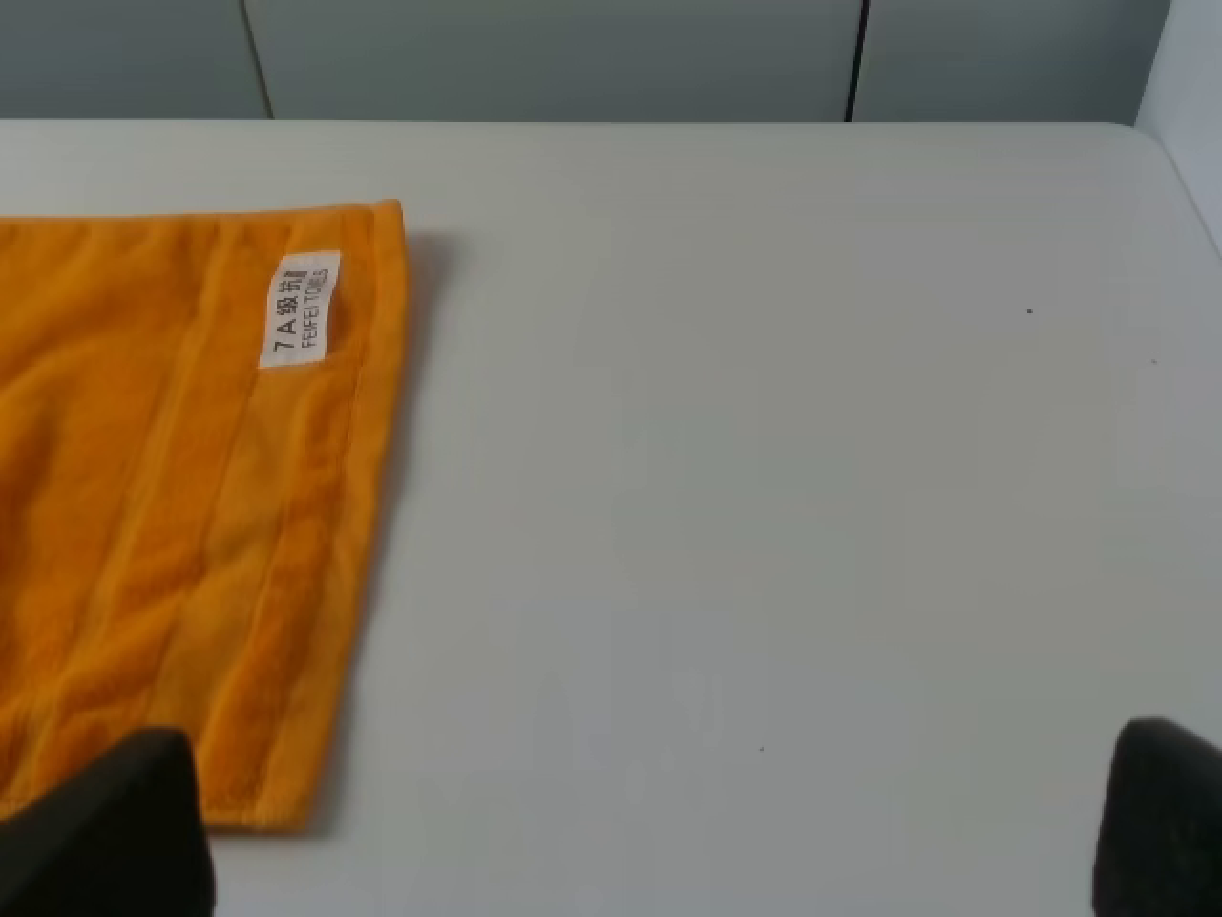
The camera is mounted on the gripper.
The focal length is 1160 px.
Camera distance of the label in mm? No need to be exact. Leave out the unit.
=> 511
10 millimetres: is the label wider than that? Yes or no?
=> yes
